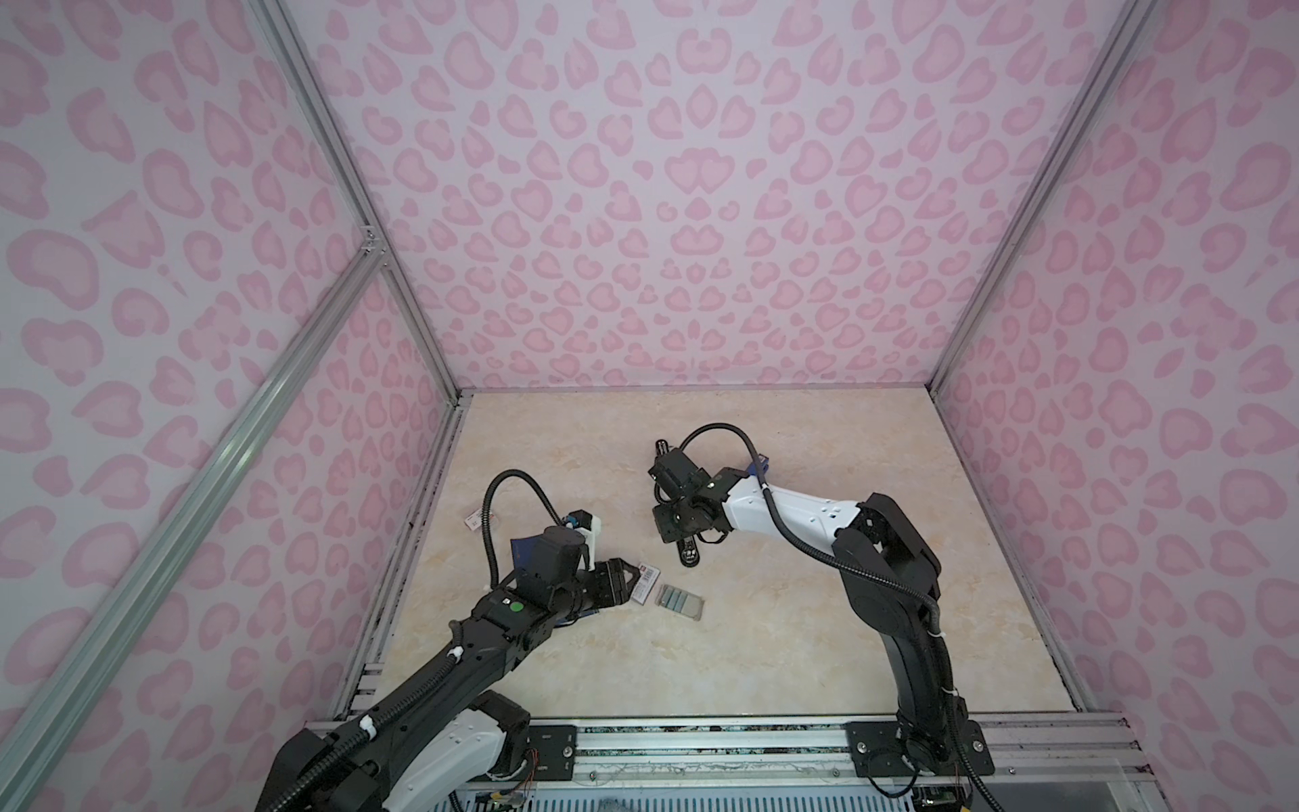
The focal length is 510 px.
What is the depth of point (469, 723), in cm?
61.8
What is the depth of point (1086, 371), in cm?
84.7
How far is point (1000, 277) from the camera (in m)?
1.00
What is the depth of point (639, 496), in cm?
103.8
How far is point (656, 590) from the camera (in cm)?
90.7
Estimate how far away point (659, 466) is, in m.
0.77
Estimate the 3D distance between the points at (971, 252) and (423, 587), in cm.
123.1
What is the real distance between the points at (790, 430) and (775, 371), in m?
0.17
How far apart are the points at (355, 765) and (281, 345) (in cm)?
59.7
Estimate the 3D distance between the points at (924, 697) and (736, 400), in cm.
73.2
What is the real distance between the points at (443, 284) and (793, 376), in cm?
81.5
